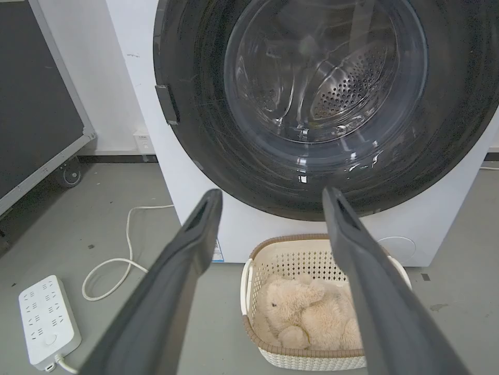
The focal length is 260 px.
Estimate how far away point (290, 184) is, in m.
0.47
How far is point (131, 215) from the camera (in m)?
0.91
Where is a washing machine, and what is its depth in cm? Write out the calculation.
Pixel: (307, 95)
Edge pixels: (149, 133), (494, 133)
Apparent span = 494 - 149 = 345 px
True span ~ 59.7 cm
Distance from the camera = focal length * true span / apparent span = 260 * 59.7 / 345 = 45.0 cm
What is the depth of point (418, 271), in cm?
67.4
